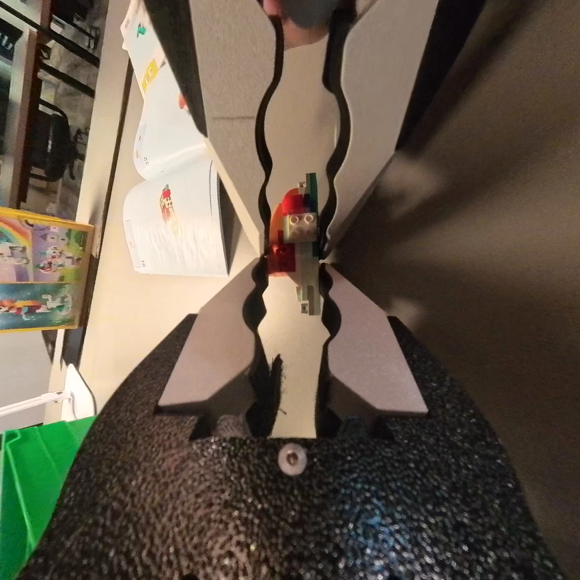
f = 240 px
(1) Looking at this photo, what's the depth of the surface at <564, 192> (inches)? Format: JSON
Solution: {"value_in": 3.7}
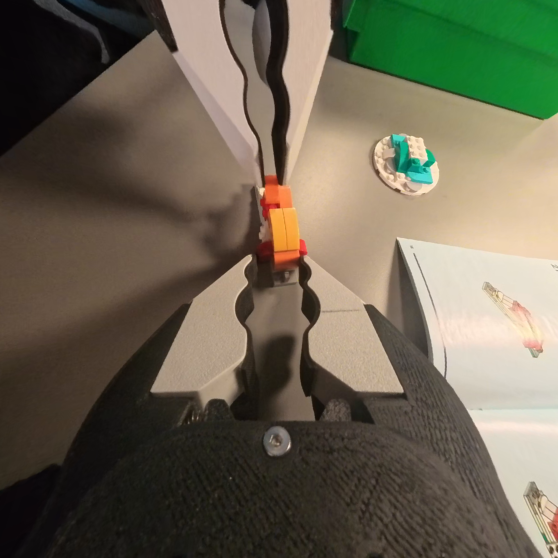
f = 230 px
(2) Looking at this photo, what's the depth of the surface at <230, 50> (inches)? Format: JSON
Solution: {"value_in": 3.6}
